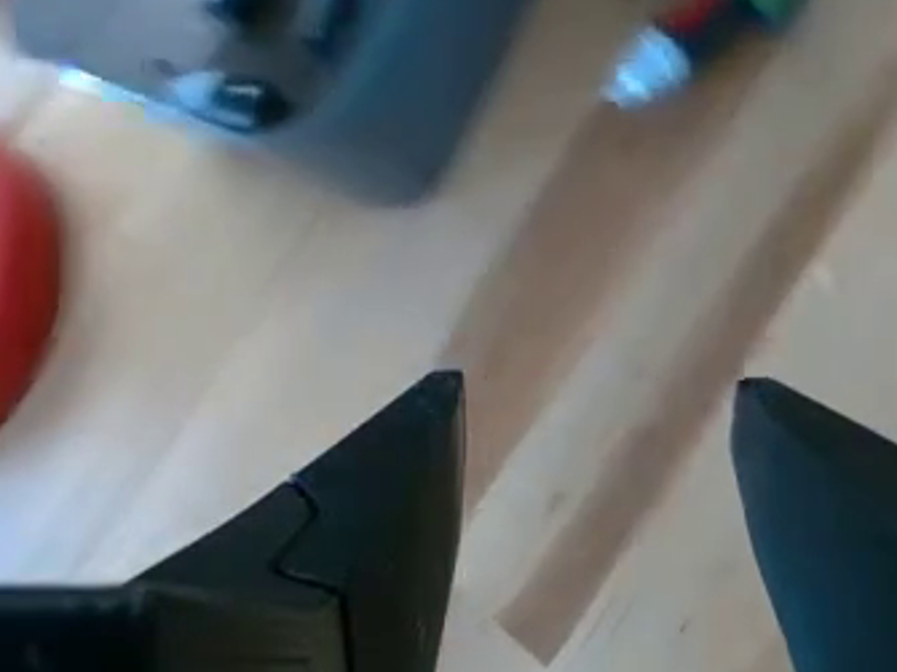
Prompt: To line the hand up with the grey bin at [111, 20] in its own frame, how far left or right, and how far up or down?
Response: left 162 mm; up 34 mm

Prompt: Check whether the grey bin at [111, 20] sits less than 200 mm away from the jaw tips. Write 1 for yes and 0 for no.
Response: 0

